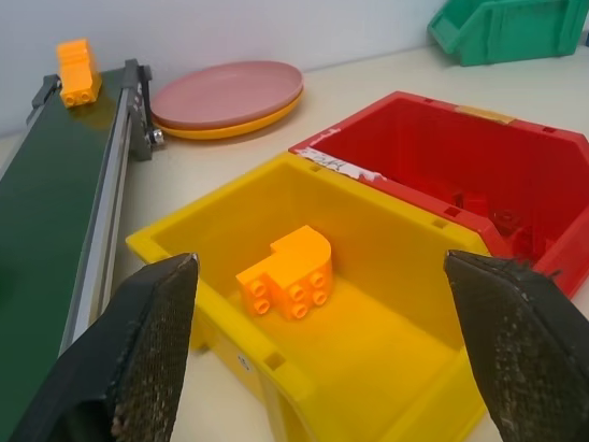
The red bin at (578, 172) appears at a camera distance of 269 mm.
Relative to the camera, point (291, 430) sits at a depth of 185 mm.
Point (549, 30) is at a depth of 594 mm.
